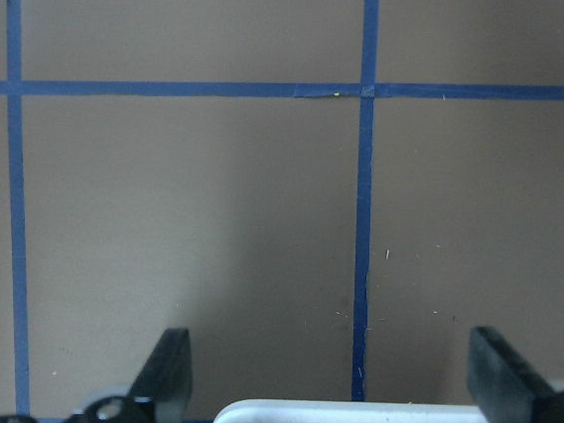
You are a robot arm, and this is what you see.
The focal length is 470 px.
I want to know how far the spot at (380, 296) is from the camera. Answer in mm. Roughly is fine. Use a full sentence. In this image, the depth of the spot at (380, 296) is roughly 323 millimeters.
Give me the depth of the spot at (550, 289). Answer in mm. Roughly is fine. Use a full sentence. From where the picture was taken, the spot at (550, 289) is about 319 millimeters away.
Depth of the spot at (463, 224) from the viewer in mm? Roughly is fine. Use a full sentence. Relative to the camera, the spot at (463, 224) sits at a depth of 320 millimeters.
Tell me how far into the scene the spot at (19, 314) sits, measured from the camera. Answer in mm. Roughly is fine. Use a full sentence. From where the picture was taken, the spot at (19, 314) is about 332 millimeters away.
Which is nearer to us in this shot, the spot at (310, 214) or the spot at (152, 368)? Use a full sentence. Comparing how far the spot at (310, 214) and the spot at (152, 368) are from the camera, the nearer is the spot at (152, 368).
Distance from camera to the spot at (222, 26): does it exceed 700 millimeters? No.
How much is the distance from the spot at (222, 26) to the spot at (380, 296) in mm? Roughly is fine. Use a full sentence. The distance of the spot at (222, 26) from the spot at (380, 296) is about 215 millimeters.
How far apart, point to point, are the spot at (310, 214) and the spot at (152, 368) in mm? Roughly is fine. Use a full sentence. The actual distance between the spot at (310, 214) and the spot at (152, 368) is close to 215 millimeters.
